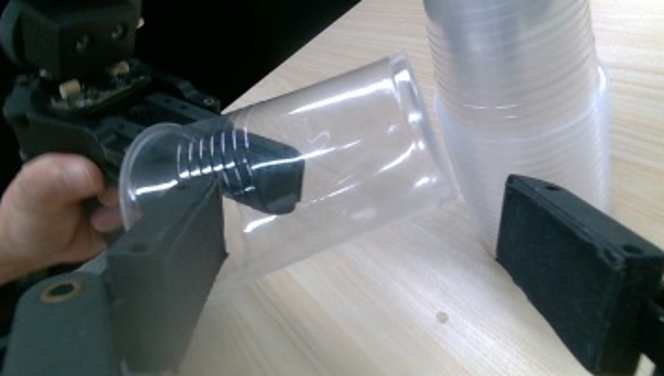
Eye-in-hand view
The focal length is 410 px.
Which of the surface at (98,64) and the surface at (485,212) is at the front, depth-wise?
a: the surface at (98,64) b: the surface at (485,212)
a: the surface at (98,64)

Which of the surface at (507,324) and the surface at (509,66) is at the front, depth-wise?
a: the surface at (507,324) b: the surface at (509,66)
b: the surface at (509,66)

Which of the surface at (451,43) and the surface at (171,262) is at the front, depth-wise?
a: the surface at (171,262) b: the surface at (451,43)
a: the surface at (171,262)

